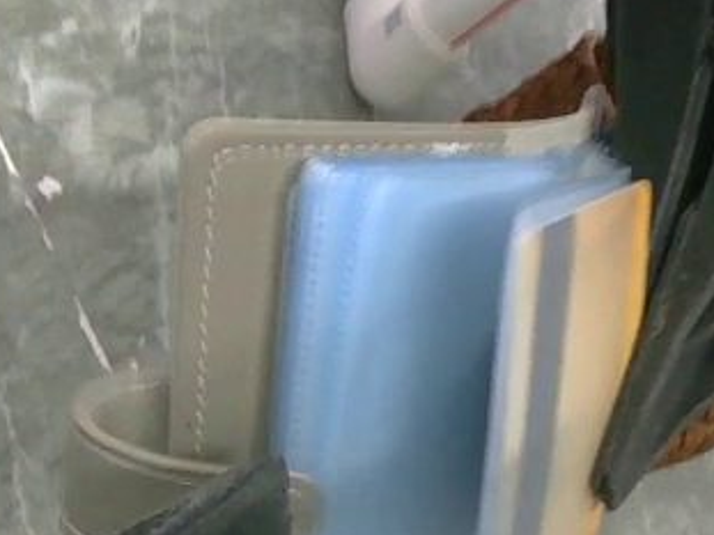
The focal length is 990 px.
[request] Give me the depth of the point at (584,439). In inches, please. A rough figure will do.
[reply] The depth is 7 inches.
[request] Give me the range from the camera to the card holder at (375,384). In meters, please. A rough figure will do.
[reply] Roughly 0.16 meters.
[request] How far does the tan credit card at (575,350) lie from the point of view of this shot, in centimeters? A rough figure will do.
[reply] About 18 centimeters.
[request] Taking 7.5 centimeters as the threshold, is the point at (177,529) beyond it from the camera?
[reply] Yes
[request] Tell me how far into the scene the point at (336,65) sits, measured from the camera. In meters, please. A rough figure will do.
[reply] The point at (336,65) sits about 0.45 meters away.
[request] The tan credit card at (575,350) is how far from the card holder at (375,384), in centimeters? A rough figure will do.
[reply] Around 4 centimeters, point to point.
